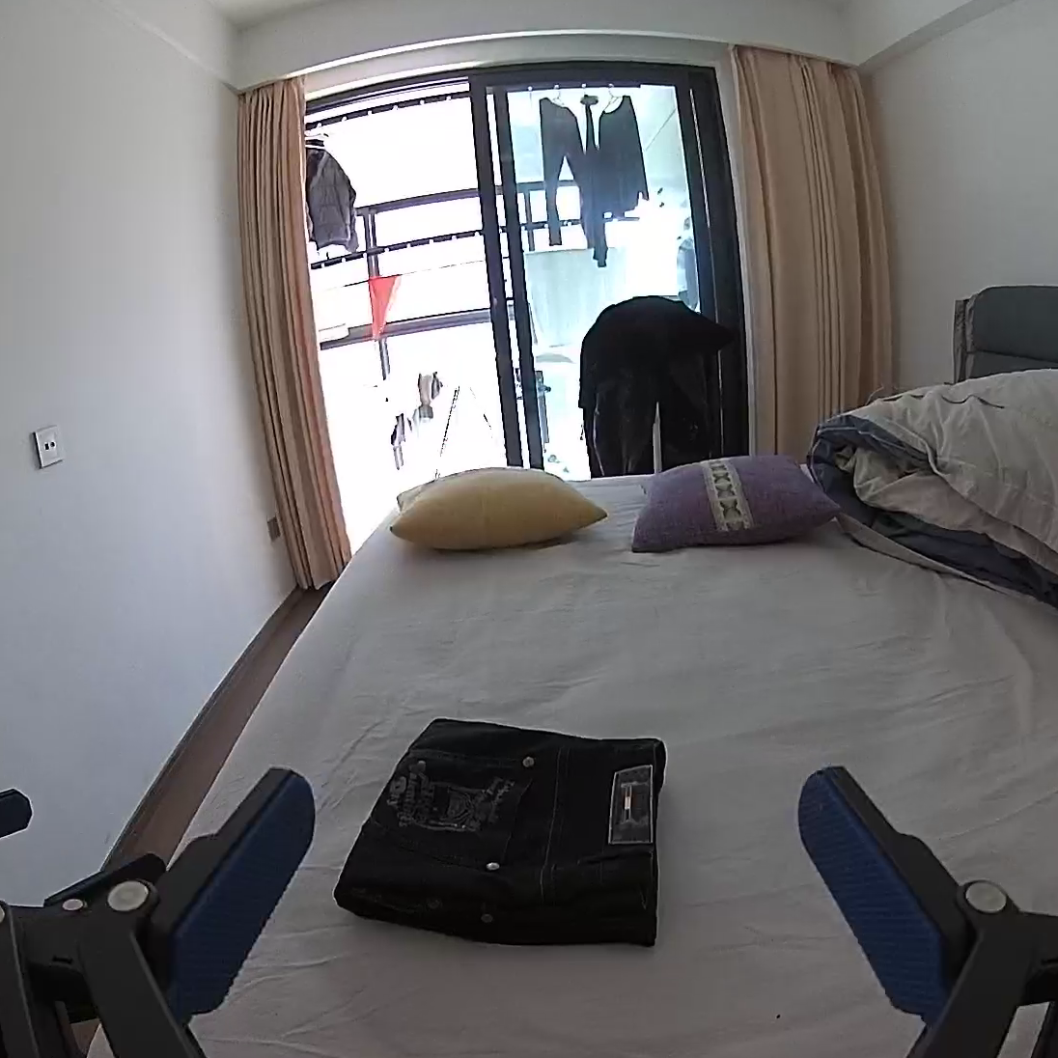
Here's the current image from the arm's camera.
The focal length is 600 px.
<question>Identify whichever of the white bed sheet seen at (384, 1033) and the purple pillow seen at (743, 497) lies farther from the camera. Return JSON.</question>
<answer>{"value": "purple pillow"}</answer>
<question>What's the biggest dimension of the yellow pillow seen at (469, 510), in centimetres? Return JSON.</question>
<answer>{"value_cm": 38.5}</answer>
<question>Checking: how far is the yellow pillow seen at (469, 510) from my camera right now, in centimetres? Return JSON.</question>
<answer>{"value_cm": 116.3}</answer>
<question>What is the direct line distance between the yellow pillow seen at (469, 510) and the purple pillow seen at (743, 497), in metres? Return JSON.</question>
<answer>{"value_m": 0.557}</answer>
